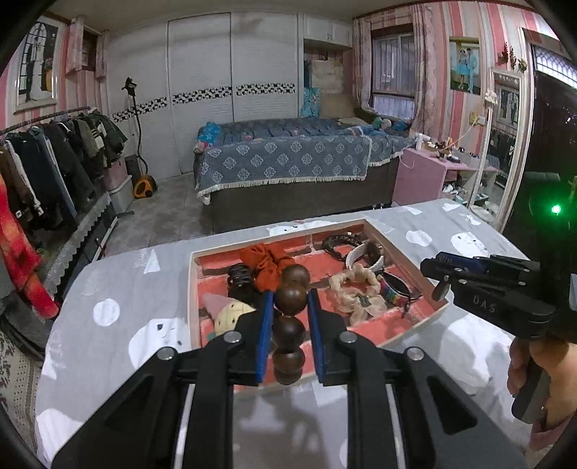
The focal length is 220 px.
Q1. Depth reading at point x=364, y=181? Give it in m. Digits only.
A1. 1.78

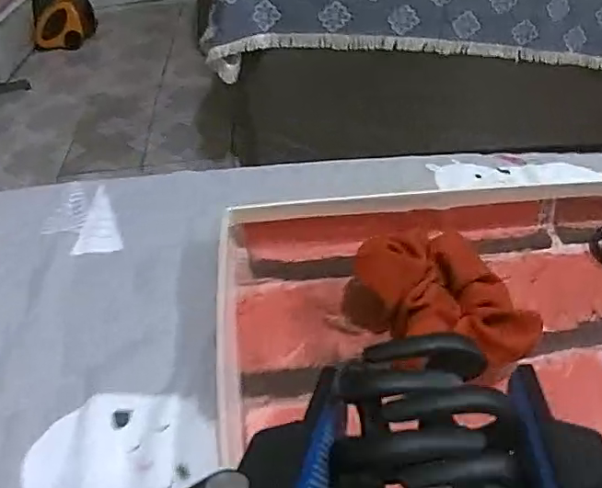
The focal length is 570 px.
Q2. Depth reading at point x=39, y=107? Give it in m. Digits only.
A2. 2.21

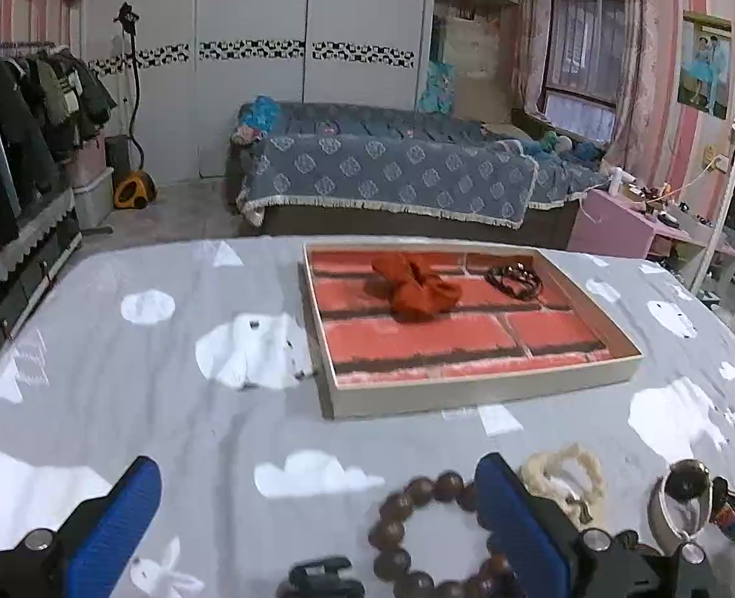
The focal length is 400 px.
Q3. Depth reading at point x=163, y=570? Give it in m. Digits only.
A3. 0.16

